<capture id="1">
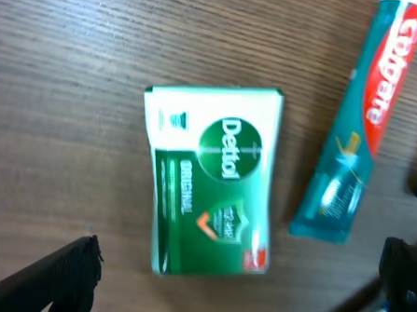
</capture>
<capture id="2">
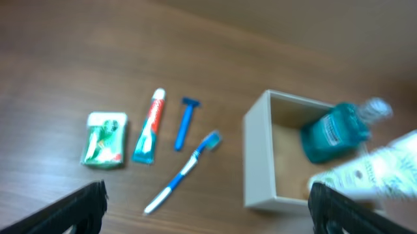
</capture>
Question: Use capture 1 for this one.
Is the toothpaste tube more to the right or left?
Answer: right

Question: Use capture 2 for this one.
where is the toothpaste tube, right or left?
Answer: left

